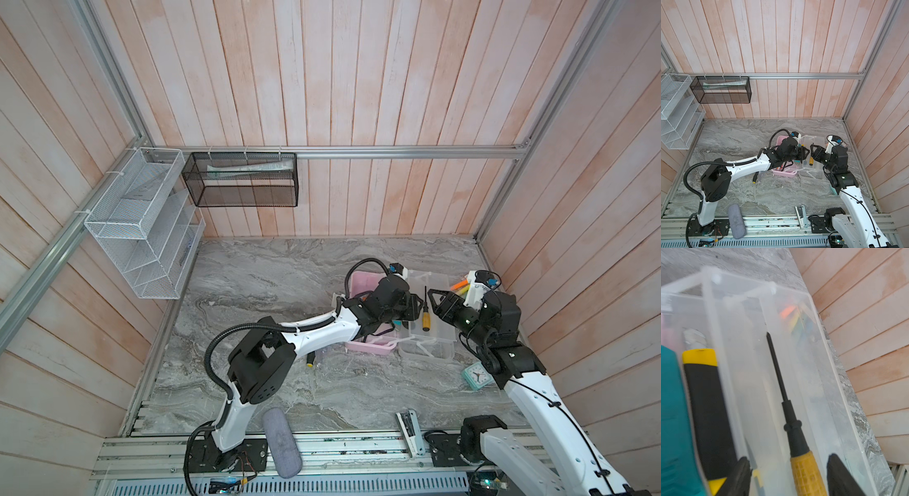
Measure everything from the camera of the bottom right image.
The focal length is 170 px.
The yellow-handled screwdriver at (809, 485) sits 13.0 cm from the camera.
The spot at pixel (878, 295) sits 41.3 cm from the camera.
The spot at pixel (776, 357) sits 16.5 cm from the camera.
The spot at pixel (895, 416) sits 46.3 cm from the camera.
